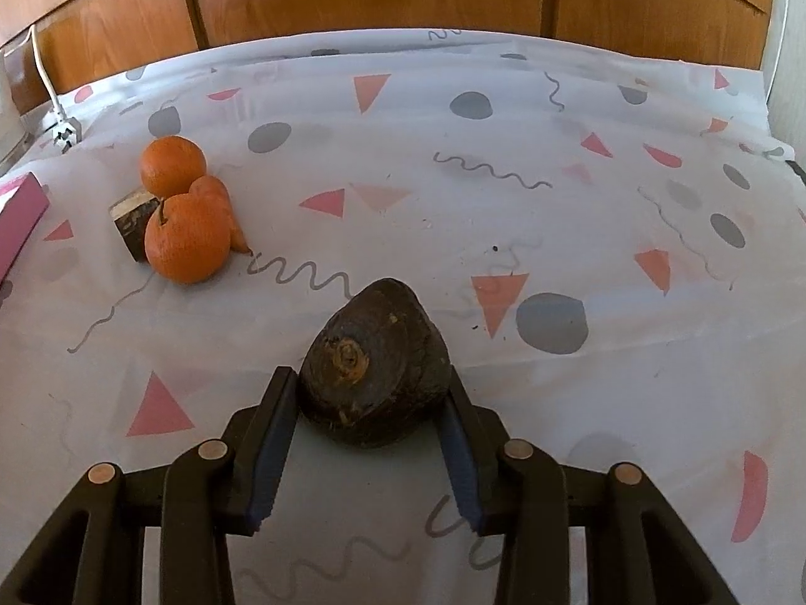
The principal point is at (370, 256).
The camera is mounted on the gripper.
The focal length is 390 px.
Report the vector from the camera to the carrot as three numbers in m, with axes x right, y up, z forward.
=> -0.063, 0.030, 0.164
